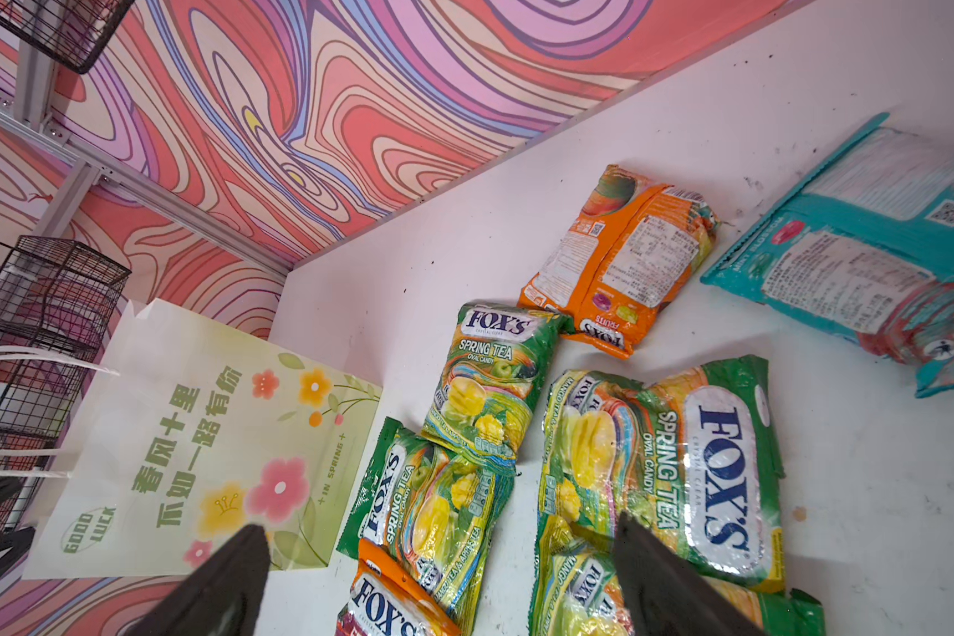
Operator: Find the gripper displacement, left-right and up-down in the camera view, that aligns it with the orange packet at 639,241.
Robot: Jog 16.8 cm to the right and 1.4 cm up.
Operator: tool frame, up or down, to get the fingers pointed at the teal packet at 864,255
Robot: To aim directly at the teal packet at 864,255, the end effector must shift, in its own frame, up.
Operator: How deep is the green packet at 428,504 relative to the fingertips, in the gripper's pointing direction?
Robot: Around 17.8 cm forward.
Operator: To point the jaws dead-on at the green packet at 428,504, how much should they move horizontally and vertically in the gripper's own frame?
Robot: The in-plane displacement from the gripper axis to the green packet at 428,504 amounts to 0.2 cm to the left and 20.1 cm down.
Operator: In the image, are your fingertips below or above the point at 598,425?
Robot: In the image, the fingertips are below the point at 598,425.
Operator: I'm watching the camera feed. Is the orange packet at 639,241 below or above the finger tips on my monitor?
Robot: The orange packet at 639,241 appears above the finger tips in the image.
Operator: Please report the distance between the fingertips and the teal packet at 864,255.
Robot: 29.0 cm in a straight line.
